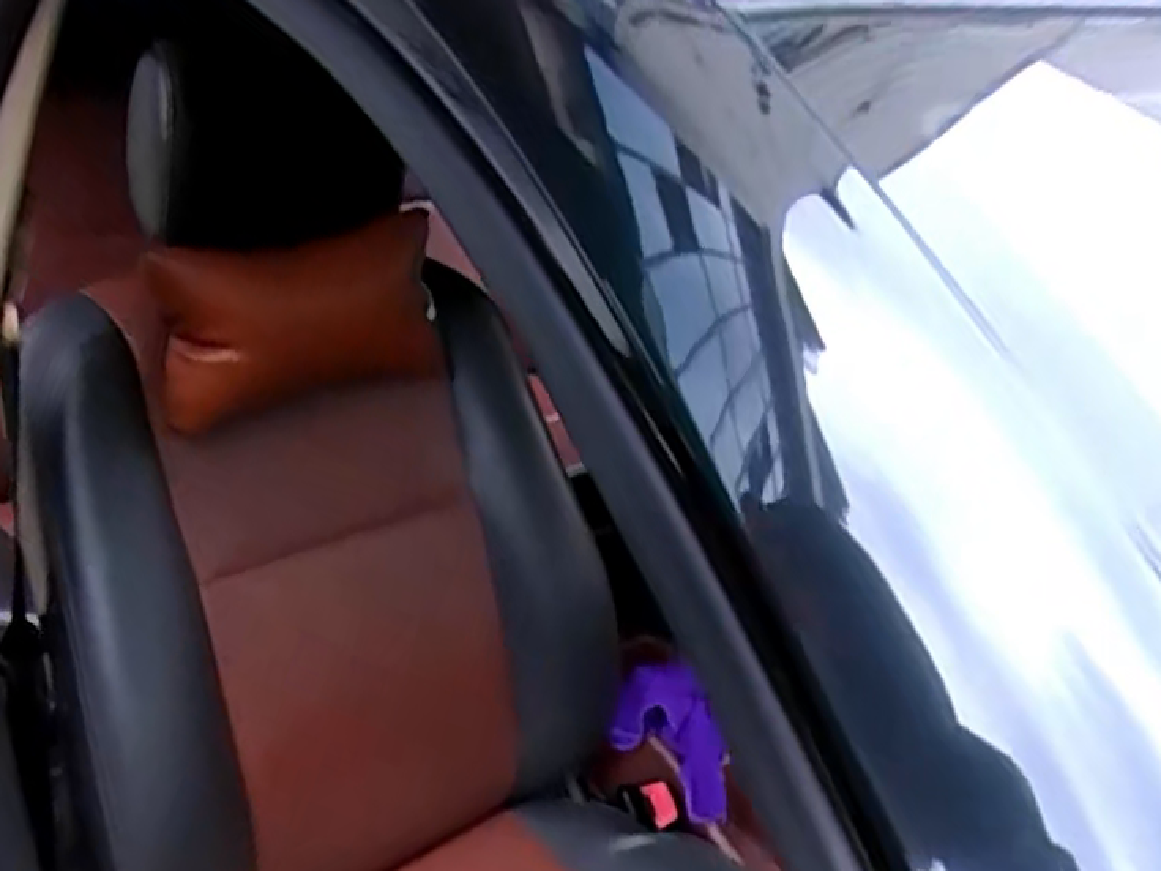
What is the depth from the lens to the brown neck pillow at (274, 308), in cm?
85.1
